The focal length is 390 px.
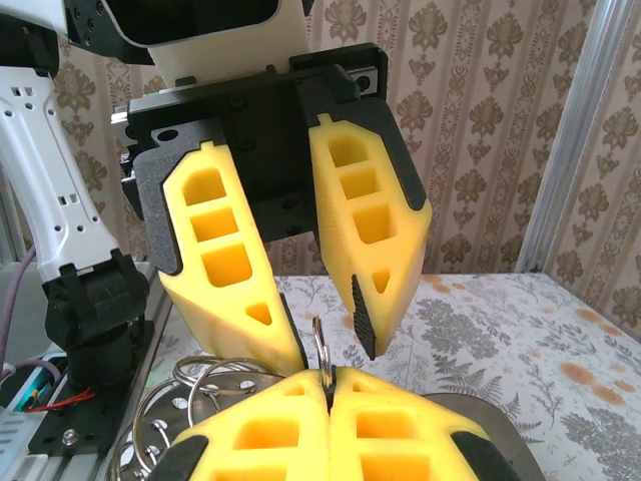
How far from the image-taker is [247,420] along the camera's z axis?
0.07 metres

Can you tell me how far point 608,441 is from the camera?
418 millimetres

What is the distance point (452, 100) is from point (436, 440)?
735mm

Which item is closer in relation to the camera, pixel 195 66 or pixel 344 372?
pixel 344 372

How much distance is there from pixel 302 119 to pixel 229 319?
0.07 meters

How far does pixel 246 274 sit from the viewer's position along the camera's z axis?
0.10 m

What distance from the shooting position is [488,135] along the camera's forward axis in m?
0.74

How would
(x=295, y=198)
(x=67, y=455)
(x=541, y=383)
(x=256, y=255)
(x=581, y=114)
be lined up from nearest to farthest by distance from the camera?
(x=256, y=255)
(x=295, y=198)
(x=67, y=455)
(x=541, y=383)
(x=581, y=114)

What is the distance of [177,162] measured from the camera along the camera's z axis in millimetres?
112

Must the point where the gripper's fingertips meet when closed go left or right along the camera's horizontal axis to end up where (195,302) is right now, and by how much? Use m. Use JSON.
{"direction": "left", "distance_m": 0.031}

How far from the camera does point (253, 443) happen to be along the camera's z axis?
73 mm

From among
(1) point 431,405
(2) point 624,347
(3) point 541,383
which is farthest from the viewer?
(2) point 624,347

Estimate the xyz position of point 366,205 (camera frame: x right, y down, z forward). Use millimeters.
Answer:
(12, -9, 107)

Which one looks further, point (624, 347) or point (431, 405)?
point (624, 347)

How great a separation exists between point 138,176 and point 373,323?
0.08 meters

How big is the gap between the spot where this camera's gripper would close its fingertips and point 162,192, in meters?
0.07

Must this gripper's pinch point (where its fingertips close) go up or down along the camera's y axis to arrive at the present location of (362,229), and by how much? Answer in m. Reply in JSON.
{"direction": "up", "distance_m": 0.038}

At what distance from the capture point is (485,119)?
72.8 centimetres

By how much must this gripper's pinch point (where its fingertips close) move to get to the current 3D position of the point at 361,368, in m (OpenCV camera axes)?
(0.047, 0.127, 0.403)

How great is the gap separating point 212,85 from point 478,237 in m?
0.80

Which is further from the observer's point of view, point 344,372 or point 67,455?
point 67,455

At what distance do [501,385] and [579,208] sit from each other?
45.9cm

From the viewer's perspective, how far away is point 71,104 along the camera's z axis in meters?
0.61

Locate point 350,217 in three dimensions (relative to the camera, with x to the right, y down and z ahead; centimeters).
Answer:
(0.7, -0.6, 10.5)

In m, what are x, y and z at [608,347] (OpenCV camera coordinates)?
(0.425, 0.159, 0.576)

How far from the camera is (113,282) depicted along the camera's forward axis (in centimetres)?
38.6

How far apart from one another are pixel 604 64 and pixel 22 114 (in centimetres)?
86.8
